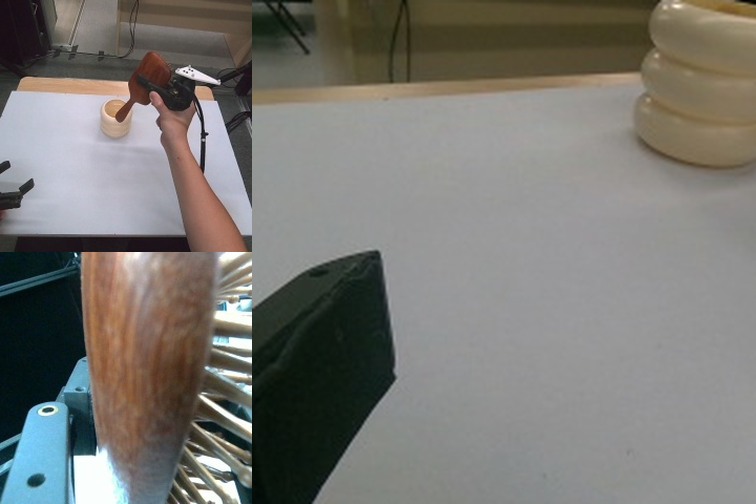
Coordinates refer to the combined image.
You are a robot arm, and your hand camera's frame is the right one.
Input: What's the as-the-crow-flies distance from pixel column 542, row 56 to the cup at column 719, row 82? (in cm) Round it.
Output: 144 centimeters.
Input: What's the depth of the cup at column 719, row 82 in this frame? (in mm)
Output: 318 millimeters.
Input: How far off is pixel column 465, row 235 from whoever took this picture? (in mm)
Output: 271 millimeters.
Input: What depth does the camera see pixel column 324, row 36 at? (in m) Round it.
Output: 1.80 meters.
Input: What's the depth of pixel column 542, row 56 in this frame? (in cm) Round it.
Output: 166 centimeters.
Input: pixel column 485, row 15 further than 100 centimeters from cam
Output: Yes.
